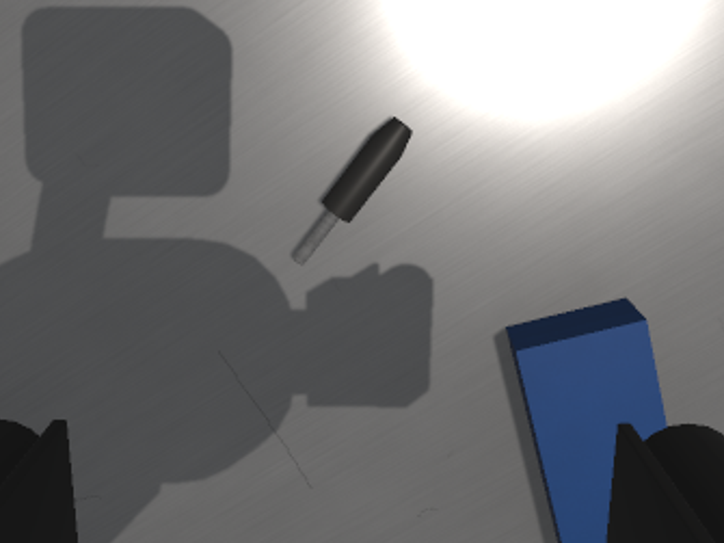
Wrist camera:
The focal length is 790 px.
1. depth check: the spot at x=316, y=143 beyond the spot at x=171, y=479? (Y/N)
N
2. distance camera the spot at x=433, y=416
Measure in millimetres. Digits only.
239
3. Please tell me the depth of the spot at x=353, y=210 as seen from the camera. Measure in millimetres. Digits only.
211
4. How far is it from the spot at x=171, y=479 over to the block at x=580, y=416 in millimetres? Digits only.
125
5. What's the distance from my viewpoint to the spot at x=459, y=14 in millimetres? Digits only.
203
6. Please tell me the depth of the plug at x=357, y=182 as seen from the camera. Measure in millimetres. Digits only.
208
